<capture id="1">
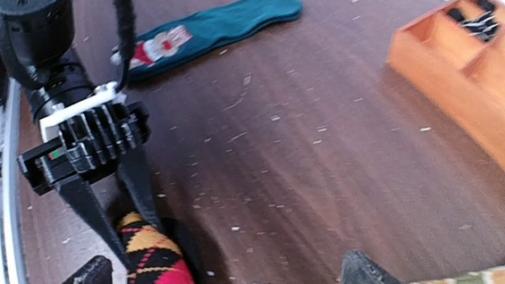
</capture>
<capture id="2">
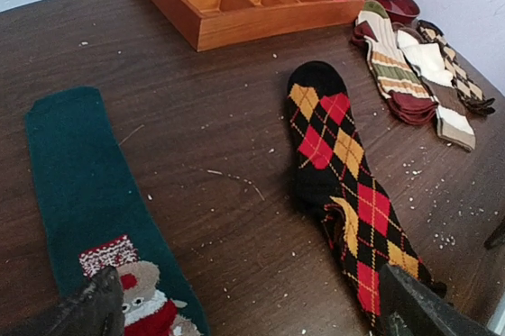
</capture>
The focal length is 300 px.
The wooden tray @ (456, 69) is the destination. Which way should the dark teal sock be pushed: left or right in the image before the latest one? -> Right
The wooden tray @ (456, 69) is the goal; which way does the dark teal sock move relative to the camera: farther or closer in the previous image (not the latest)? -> Closer
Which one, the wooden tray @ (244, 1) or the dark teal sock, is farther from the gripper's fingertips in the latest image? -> The wooden tray
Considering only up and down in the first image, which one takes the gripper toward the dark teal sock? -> Up
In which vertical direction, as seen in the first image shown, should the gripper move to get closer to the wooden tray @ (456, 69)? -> Up
